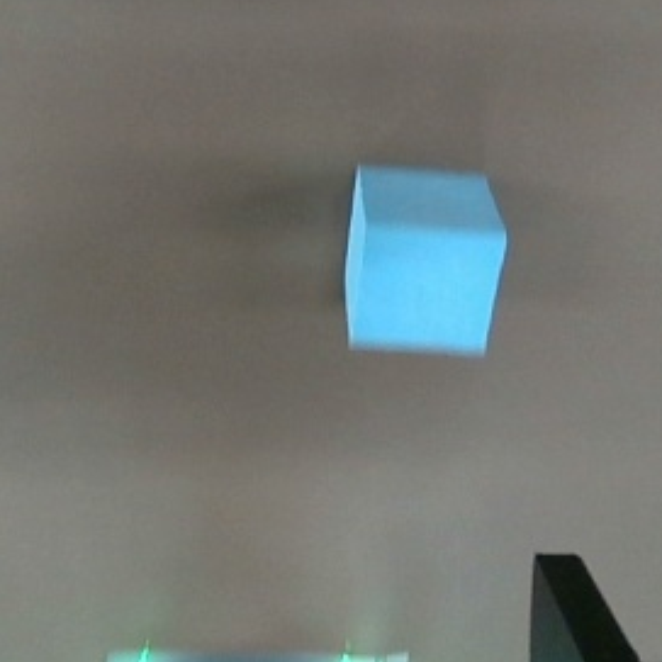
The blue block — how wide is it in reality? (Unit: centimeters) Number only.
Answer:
6.4
